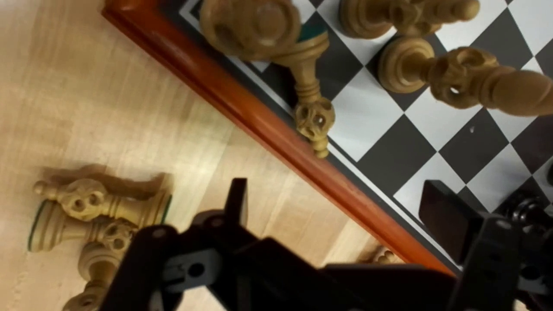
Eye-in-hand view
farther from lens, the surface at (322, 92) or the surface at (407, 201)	the surface at (407, 201)
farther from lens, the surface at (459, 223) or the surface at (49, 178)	the surface at (49, 178)
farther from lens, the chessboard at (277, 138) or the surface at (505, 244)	the chessboard at (277, 138)
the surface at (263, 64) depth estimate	15.8 centimetres
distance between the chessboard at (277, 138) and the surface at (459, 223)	9.8 centimetres
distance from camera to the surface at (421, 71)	15.1 centimetres
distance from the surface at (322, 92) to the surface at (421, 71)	4.9 centimetres
